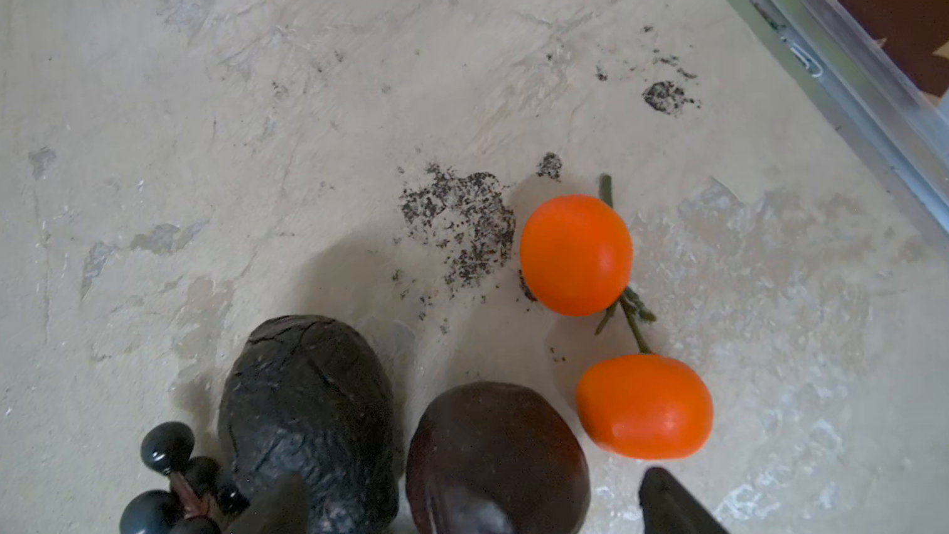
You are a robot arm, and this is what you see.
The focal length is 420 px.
1. Which is farther from the tips of the gripper's fingers, the aluminium frame rail @ column 847, row 55 or the dark purple fruit @ column 494, row 480?
aluminium frame rail
2. Where is the avocado @ column 313, row 402 vertically in the frame compared to the aluminium frame rail @ column 847, row 55, up or down?
down
3. To end up at the aluminium frame rail @ column 847, row 55, should the avocado @ column 313, row 402 be nudged left or right?
right
4. Which way does the aluminium frame rail @ column 847, row 55 need to move relative to the camera to reach the avocado @ column 313, row 402, farther or closer?
closer
